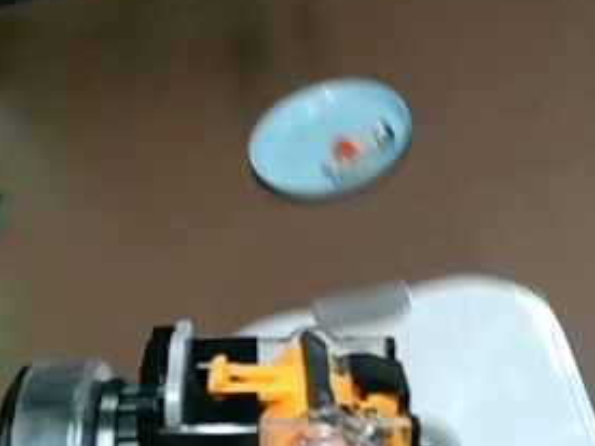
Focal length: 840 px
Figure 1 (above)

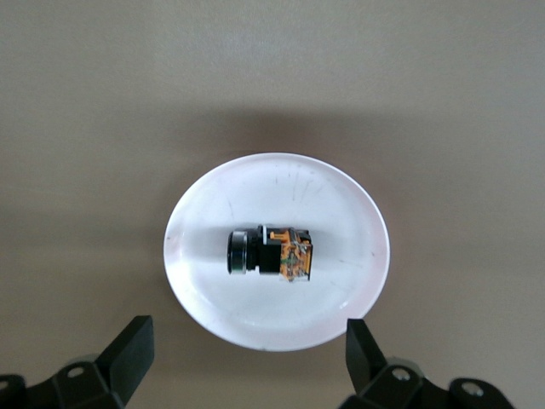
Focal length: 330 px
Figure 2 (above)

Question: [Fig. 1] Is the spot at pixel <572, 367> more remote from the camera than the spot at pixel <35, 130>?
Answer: no

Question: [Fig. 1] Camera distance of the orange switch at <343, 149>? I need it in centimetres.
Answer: The depth is 90.8 centimeters.

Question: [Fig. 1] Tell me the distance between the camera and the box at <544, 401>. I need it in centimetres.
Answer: Roughly 48.0 centimeters.

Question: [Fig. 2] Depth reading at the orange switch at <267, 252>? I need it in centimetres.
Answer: The camera is 25.6 centimeters from the orange switch at <267, 252>.

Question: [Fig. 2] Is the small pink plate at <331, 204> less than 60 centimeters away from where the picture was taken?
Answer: yes

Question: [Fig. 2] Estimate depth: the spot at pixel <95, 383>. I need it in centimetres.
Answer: 10.1 centimeters or so.

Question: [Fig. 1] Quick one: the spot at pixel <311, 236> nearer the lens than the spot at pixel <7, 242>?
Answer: yes

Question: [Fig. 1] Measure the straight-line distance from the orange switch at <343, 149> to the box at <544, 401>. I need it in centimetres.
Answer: They're about 47.3 centimeters apart.

